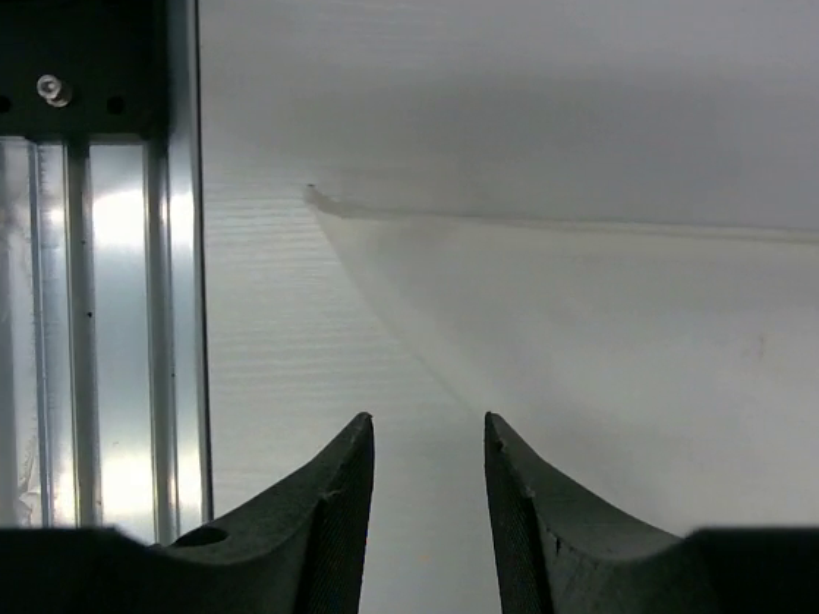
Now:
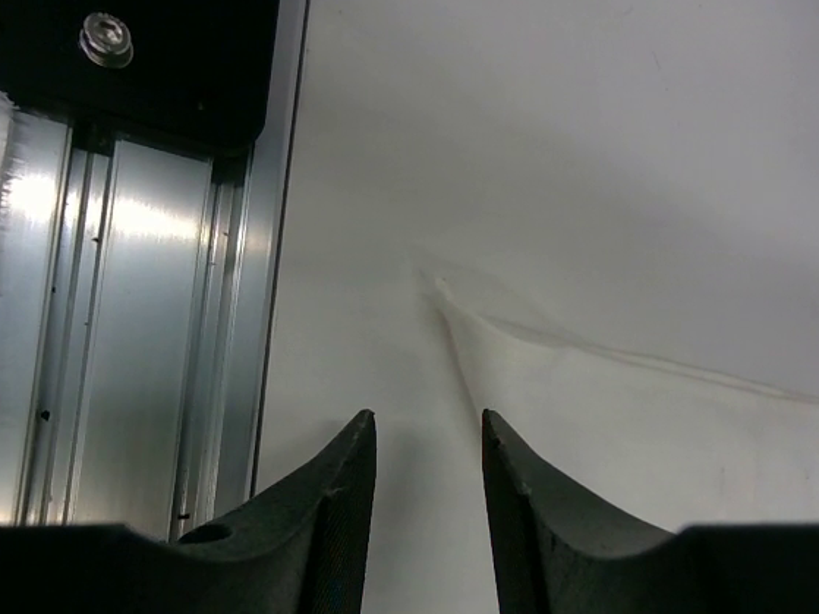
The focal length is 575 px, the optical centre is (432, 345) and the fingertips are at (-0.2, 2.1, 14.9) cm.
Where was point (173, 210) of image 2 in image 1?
[127, 189]
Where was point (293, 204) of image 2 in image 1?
[206, 162]
